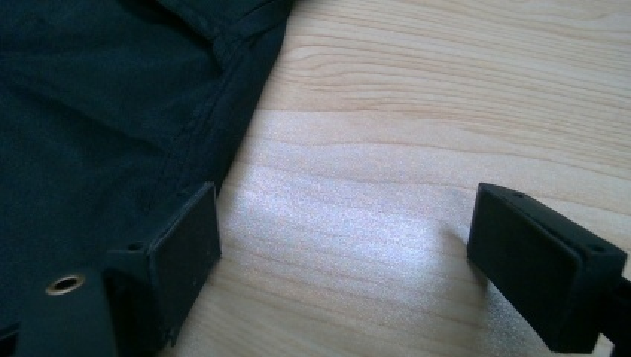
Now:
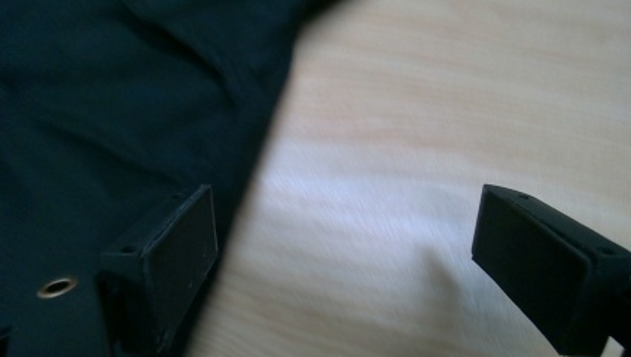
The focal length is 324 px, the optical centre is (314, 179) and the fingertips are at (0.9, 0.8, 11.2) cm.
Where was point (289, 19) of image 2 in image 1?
out of view
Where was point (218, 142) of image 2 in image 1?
[204, 109]
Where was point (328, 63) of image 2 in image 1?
[321, 32]
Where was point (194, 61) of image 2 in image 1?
[183, 31]
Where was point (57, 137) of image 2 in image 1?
[35, 104]
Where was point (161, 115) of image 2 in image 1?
[147, 83]
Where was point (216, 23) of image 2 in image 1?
out of view
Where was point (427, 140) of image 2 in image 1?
[423, 112]
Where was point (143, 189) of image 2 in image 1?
[125, 156]
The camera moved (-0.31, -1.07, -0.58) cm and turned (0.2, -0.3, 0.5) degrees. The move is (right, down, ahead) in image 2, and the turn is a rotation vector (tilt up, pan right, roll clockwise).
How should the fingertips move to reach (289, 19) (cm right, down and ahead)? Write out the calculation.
Match in image 1: out of view, so can't triangulate
Estimated depth ≈ 14.7 cm
Right of the camera = (x − centre x) × depth ÷ focal length = (289 − 314) × 14.7 ÷ 324 = -1.1 cm
Down from the camera = (y − centre y) × depth ÷ focal length = (19 − 179) × 14.7 ÷ 324 = -7.3 cm
From the fingertips = (right, down, depth) − fingertips = (-1.1, -7.3, 14.7) − (0.9, 0.8, 11.2) = (-2.0, -8.1, 3.5) cm
Between the fingers? no
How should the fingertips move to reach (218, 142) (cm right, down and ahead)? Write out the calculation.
Match in image 1: (204, 109)
Lens distortion: small
Without the rotation = (204, 109) rotated by (-0.2, 0.3, -0.5) degrees = (205, 111)
Disparity in y = 111 − 142 = -31 px
Pixels from centre = 111 − 179 = -68 px
Depth = (focal length × move down − pixels from centre × move ahead) ÷ disparity = (324 × (-1.07) − (-68) × (-0.58)) ÷ (-31) = (-346.68 − 39.44) ÷ (-31) = -386.12 ÷ (-31) = 12.5 cm
Right of the camera = (x − centre x) × depth ÷ focal length = (218 − 314) × 12.5 ÷ 324 = -3.7 cm
Down from the camera = (y − centre y) × depth ÷ focal length = (142 − 179) × 12.5 ÷ 324 = -1.4 cm
From the fingertips = (right, down, depth) − fingertips = (-3.7, -1.4, 12.5) − (0.9, 0.8, 11.2) = (-4.6, -2.2, 1.3) cm
Between the fingers? no
